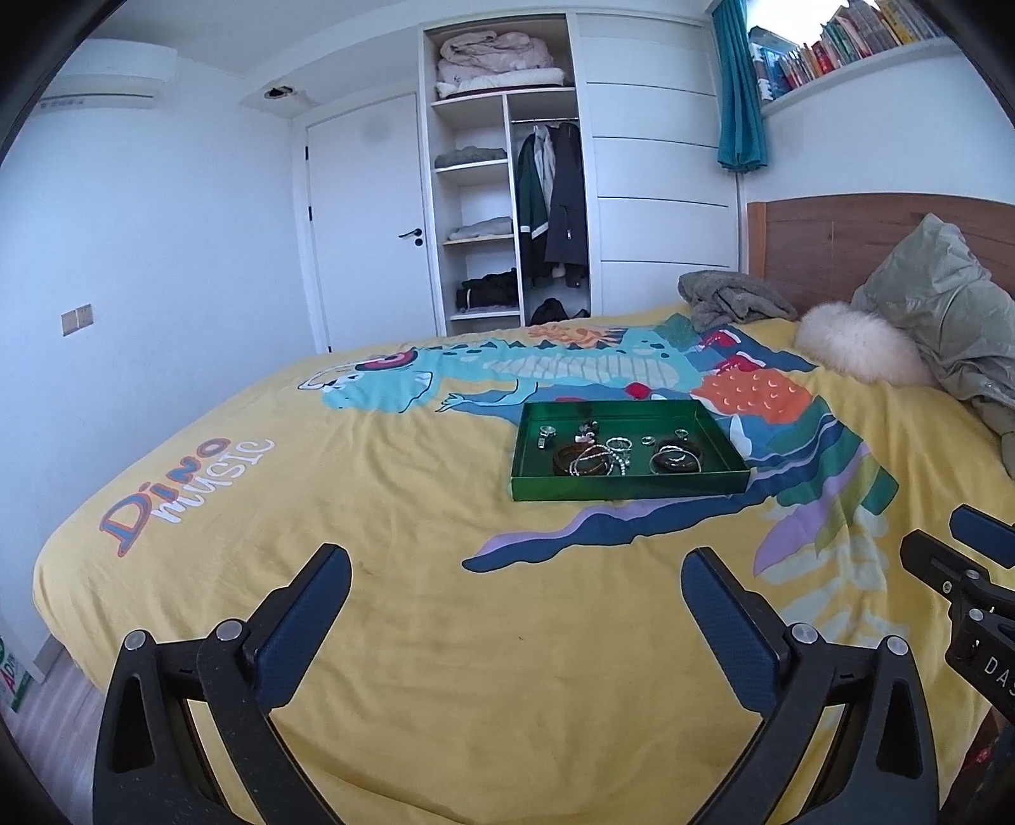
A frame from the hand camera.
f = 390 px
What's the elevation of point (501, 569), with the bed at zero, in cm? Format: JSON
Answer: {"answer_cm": 0.0}
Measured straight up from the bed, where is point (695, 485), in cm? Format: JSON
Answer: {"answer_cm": 1.5}
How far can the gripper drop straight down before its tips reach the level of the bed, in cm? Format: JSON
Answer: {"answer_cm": 19.9}
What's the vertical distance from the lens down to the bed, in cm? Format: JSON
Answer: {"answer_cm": 29.1}
